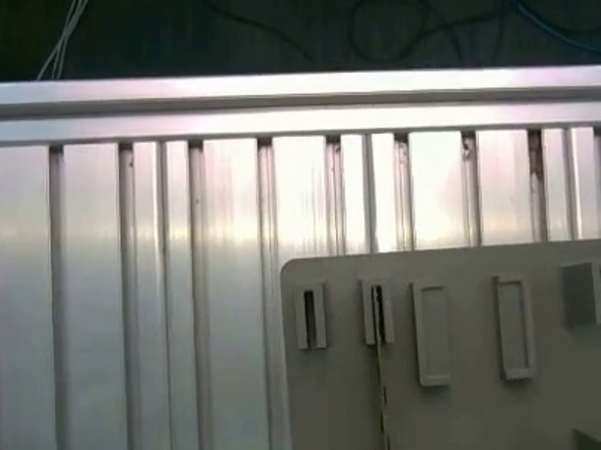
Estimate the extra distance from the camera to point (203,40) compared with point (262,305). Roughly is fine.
89 cm
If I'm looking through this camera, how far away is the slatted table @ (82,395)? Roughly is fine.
34 cm
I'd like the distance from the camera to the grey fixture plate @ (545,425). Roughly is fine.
31 cm
